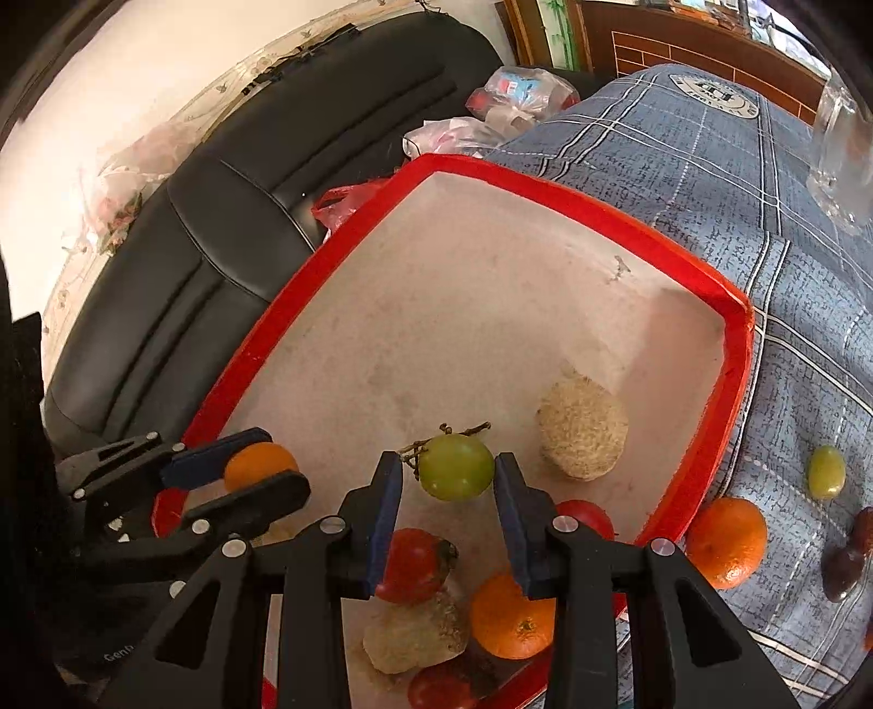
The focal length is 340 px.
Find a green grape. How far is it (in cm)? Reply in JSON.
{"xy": [456, 466], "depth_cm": 11.1}
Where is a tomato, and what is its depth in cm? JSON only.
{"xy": [598, 518], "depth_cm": 9.6}
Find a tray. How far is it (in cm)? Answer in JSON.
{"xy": [477, 281], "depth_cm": 16.5}
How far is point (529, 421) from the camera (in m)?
0.136
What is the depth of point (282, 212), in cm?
64.2
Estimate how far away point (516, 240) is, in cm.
16.8
